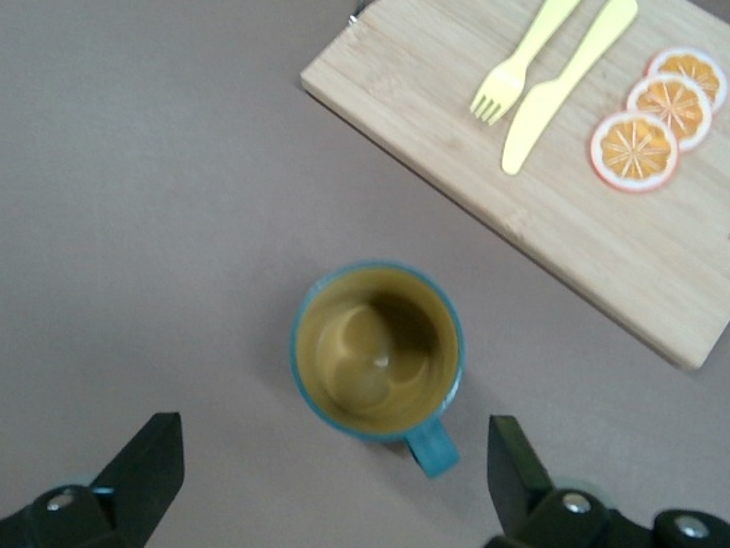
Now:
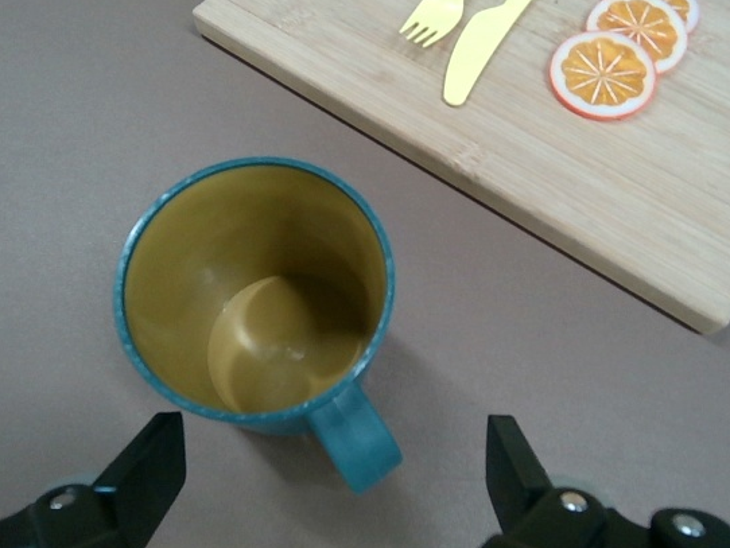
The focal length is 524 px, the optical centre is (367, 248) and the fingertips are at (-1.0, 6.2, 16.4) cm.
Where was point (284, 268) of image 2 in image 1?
[372, 300]
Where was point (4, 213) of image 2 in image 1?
[164, 242]
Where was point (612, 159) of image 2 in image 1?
[631, 227]
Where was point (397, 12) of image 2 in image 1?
[469, 82]
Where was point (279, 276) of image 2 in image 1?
[368, 305]
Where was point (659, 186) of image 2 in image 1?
[665, 252]
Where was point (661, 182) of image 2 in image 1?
[668, 249]
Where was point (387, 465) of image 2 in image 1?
[450, 464]
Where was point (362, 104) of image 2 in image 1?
[436, 168]
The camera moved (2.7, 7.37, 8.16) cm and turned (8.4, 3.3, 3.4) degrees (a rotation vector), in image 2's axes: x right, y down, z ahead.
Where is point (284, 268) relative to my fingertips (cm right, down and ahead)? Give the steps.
In image 1: (372, 300)
Lens distortion: small
Corrected for the turn = (372, 300) rotated by (-8.4, -3.3, -3.4) degrees = (347, 380)
Parallax in y = 380 - 268 = 112 px
Pixels from centre = 380 - 248 = 132 px
Depth = (focal length · move down - pixels from centre · move ahead) / parallax = (524 · 7.37 - 132 · 8.16) / 112 = (3861.88 - 1077.12) / 112 = 2784.76 / 112 = 24.9 cm
Right of the camera = (x - centre x) · depth / focal length = (284 - 367) · 24.9 / 524 = -3.9 cm
Down from the camera = (y - centre y) · depth / focal length = (268 - 248) · 24.9 / 524 = 1.0 cm
From the fingertips = (right, down, depth) - fingertips = (-3.9, 1.0, 24.9) - (-1.0, 6.2, 16.4) = (-2.9, -5.2, 8.5) cm
If I closed now, would that point be between the fingertips? no
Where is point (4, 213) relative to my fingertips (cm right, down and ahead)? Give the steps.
In image 1: (164, 242)
Lens distortion: small
Corrected for the turn = (164, 242) rotated by (-8.4, -3.3, -3.4) degrees = (128, 334)
Parallax in x = 128 - 4 = 124 px
Pixels from centre = 128 - 367 = -239 px
Depth = (focal length · move right - pixels from centre · move ahead) / parallax = (524 · 2.7 - (-239) · 8.16) / 124 = (1414.8 - (-1950.24)) / 124 = 3365.04 / 124 = 27.1 cm
Right of the camera ≈ -19.0 cm
Down from the camera ≈ -1.8 cm
From the fingertips = (right, down, depth) - fingertips = (-19.0, -1.8, 27.1) - (-1.0, 6.2, 16.4) = (-18.0, -8.0, 10.7) cm
If I closed now, would that point be between the fingertips? no
